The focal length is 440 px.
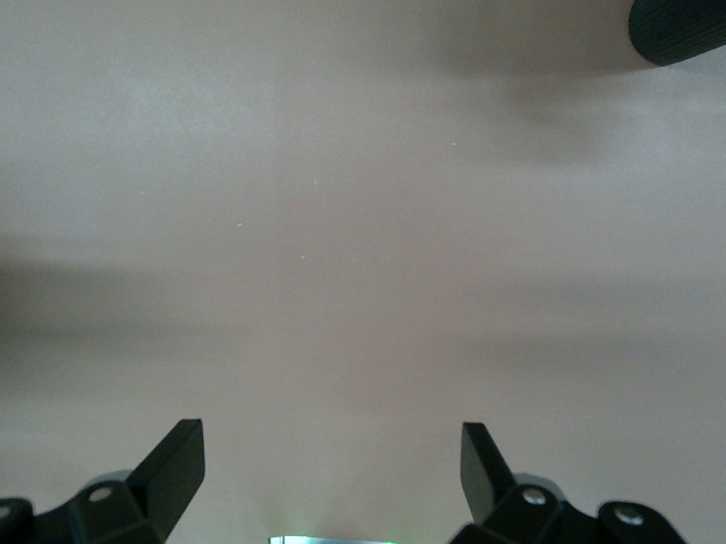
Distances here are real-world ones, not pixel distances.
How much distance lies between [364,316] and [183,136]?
1.050 ft

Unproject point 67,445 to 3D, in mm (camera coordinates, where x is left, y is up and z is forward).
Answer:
(443, -256, 645)

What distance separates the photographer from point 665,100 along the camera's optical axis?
0.505m

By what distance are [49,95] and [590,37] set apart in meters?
0.646

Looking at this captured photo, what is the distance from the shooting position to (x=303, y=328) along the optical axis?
58.7 cm

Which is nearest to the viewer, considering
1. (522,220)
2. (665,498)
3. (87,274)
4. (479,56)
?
(479,56)

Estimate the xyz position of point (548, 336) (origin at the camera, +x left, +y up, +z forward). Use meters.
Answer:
(-0.240, -0.082, 0.574)

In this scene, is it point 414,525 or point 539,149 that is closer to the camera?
point 539,149

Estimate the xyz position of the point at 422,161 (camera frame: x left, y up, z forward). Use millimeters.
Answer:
(-69, 136, 531)

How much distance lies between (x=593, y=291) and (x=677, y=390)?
18.6 cm

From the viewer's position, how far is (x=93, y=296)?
589 millimetres

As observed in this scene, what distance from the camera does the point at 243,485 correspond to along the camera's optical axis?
64.8cm

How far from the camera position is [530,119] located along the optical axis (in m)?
0.516

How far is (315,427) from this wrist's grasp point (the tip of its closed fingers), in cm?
48.7

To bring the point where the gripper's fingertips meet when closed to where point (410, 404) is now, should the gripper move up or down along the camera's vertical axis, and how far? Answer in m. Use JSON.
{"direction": "down", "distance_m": 0.120}

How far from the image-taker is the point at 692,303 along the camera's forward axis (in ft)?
1.825

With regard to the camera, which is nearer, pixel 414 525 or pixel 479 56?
pixel 479 56

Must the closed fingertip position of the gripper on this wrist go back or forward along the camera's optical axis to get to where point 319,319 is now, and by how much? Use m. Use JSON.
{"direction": "forward", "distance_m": 0.419}

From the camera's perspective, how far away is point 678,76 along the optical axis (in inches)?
19.63

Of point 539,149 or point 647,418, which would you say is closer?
point 539,149

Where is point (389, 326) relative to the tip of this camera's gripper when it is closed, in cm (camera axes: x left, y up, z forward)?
(-4.2, -1.1, 41.7)

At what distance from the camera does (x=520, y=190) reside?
534 mm

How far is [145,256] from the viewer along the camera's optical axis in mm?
573

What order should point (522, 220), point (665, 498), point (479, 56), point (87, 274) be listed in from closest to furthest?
point (479, 56) < point (522, 220) < point (87, 274) < point (665, 498)

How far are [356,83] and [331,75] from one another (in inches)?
1.21

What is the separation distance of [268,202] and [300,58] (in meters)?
0.174

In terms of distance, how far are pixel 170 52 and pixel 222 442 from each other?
20.51 inches
